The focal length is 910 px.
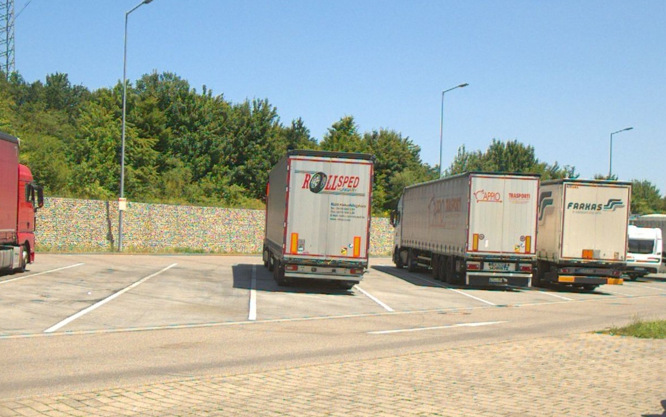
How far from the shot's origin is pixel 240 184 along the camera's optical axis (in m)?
59.5

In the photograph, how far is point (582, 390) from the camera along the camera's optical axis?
9410 millimetres

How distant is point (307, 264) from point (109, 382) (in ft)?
61.3

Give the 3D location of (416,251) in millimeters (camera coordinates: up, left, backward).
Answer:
(-1950, -3945, -43102)

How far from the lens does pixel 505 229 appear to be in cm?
3258

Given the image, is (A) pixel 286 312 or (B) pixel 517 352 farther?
(A) pixel 286 312

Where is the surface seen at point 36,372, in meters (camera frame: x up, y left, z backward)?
(-1.78, 3.38, -10.07)

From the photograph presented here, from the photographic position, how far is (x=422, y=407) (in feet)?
26.4

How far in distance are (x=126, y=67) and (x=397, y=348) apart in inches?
1464

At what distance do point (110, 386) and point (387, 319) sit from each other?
1097 cm

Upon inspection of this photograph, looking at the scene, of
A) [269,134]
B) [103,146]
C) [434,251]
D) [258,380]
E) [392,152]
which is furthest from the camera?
[392,152]

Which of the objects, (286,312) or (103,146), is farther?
(103,146)

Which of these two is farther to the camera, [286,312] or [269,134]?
[269,134]

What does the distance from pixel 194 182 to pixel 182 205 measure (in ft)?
15.1

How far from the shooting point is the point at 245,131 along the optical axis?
60585 mm

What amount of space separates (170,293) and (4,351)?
11579 mm

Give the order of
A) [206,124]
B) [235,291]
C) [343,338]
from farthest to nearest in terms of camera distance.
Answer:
[206,124] → [235,291] → [343,338]

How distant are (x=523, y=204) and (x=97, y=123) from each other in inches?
1139

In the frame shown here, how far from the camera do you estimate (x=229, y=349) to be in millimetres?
12862

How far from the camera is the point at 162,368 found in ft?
34.8

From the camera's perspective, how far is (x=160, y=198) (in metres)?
52.8

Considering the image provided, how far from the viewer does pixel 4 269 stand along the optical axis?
26.7m

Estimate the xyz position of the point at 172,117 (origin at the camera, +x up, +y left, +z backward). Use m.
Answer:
(5.46, 10.03, -56.48)
